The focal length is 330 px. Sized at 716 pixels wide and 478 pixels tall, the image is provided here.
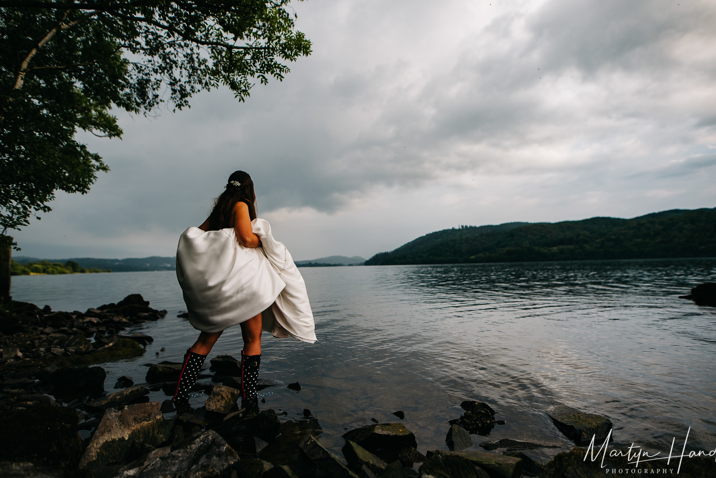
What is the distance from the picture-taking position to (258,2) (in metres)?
8.69

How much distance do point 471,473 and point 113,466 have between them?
3.23 meters

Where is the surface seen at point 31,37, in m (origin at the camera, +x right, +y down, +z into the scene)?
(-10.74, -6.63, 10.73)

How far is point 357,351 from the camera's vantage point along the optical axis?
8.96 meters

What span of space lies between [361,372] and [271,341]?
4712 mm

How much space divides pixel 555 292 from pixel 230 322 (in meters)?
28.2

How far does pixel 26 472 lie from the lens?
6.78 ft

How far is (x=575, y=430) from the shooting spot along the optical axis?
412 cm

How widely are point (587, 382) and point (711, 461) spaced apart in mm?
3658

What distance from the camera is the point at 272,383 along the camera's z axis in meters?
6.14

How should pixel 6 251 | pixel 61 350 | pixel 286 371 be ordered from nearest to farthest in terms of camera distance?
pixel 286 371, pixel 61 350, pixel 6 251

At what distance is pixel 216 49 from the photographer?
426 inches

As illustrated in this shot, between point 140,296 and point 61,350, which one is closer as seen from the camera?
point 61,350

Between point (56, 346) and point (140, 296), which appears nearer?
point (56, 346)

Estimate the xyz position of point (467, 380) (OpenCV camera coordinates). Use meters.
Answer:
(2.18, 2.82, 6.52)

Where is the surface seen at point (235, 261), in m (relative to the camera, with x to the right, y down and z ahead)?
(-1.67, 0.32, 4.47)

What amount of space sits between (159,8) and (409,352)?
11189mm

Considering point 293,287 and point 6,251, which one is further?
point 6,251

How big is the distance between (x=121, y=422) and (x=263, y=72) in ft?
36.2

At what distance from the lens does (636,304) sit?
60.1ft

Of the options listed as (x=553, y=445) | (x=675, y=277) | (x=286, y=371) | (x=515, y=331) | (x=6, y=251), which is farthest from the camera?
(x=675, y=277)

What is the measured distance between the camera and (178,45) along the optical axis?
38.2 feet

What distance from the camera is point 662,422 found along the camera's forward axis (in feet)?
14.7
